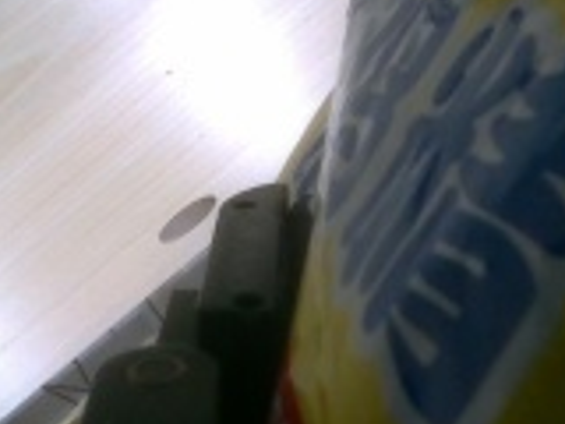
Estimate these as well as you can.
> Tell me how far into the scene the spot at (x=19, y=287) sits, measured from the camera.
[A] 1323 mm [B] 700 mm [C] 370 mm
C
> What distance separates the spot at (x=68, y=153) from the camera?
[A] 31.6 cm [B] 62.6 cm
A
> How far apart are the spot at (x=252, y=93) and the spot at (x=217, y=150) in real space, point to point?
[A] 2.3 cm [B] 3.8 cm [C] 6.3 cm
B
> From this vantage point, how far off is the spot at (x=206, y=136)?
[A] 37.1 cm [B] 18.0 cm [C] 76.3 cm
A
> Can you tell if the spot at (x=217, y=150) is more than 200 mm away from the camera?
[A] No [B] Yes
B
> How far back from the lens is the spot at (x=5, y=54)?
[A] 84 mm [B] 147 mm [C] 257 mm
C
